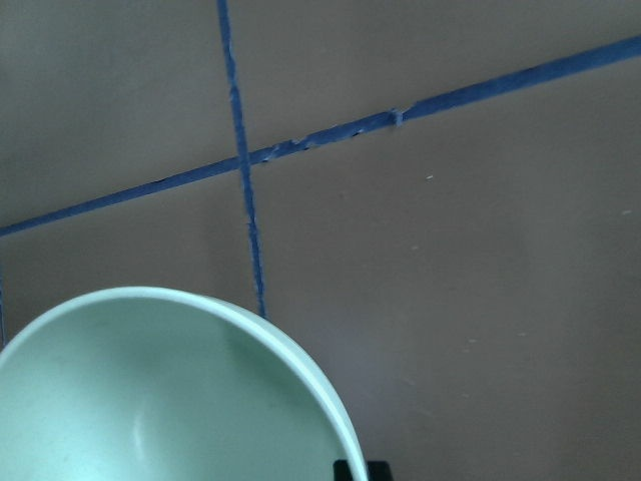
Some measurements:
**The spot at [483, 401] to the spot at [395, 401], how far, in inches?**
The straight-line distance between the spot at [483, 401] and the spot at [395, 401] is 2.2 inches.

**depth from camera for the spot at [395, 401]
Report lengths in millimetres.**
The spot at [395, 401] sits 294 millimetres from the camera.

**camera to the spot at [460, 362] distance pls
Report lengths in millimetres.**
The distance from the camera to the spot at [460, 362] is 272 millimetres.

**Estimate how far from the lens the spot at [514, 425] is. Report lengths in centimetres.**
The camera sees the spot at [514, 425] at a depth of 25.7 centimetres.

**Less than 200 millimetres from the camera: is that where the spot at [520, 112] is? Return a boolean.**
false

